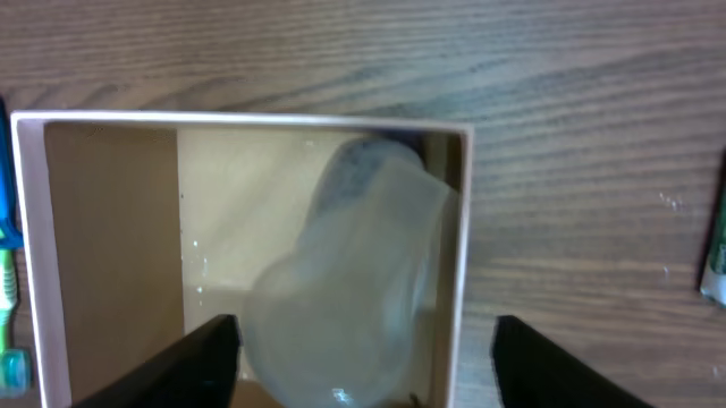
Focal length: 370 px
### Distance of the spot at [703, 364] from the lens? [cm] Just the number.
22.1

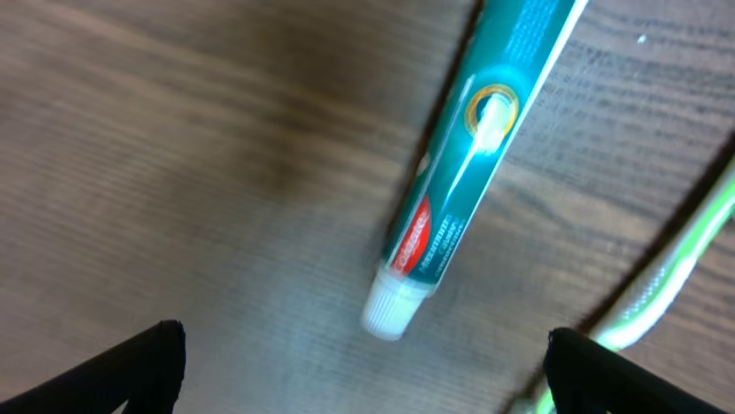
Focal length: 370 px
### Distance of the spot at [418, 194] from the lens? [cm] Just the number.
11.5

